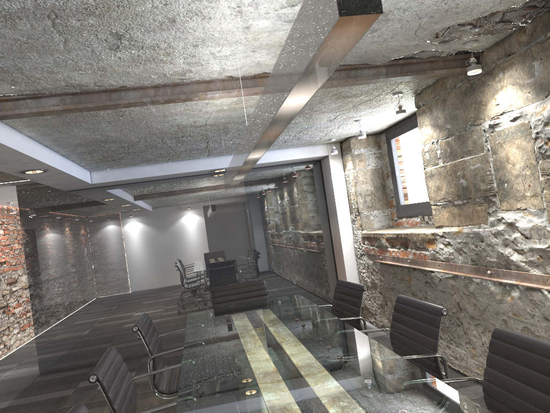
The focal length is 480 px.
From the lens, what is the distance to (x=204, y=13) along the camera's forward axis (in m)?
1.82

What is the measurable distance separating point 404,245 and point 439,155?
1093 millimetres

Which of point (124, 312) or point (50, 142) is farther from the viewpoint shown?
point (124, 312)

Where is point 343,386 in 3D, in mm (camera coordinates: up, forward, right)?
(-644, 1703, 245)

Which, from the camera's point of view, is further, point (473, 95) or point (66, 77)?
point (473, 95)

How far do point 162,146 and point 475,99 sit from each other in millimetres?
2668

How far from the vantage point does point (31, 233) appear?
544 cm

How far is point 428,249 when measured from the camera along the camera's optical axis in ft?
12.4

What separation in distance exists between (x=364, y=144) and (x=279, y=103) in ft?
13.9

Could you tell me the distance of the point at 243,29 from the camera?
202 centimetres

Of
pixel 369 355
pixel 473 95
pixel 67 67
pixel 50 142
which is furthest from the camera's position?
pixel 50 142

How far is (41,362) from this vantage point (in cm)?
538

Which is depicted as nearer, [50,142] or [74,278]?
[50,142]

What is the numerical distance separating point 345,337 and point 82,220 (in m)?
4.12

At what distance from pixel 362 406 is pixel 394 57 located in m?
1.93

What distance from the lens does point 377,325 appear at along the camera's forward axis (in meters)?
5.20

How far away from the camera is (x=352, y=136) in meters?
5.39

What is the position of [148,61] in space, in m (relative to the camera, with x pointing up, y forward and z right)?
(0.68, 2.22, -0.59)

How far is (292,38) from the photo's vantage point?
1033 mm

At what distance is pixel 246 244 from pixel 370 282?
157 centimetres

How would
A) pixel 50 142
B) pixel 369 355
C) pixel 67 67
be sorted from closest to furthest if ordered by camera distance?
pixel 369 355
pixel 67 67
pixel 50 142

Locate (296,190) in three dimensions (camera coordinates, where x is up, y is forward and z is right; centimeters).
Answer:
(20, 593, 26)

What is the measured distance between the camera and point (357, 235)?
545 cm
